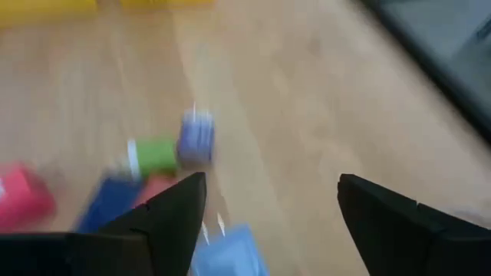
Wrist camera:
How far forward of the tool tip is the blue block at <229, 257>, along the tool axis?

25 mm

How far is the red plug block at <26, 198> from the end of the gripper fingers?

167 mm

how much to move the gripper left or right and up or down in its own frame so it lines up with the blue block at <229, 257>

22 mm left, 70 mm down

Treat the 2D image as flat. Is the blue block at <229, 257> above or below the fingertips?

below

